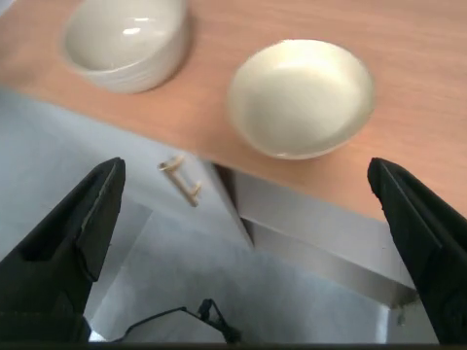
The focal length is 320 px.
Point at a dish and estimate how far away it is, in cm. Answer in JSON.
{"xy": [303, 98], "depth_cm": 30.4}
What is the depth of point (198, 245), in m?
1.061
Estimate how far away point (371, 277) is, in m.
0.770
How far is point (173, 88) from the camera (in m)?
0.348
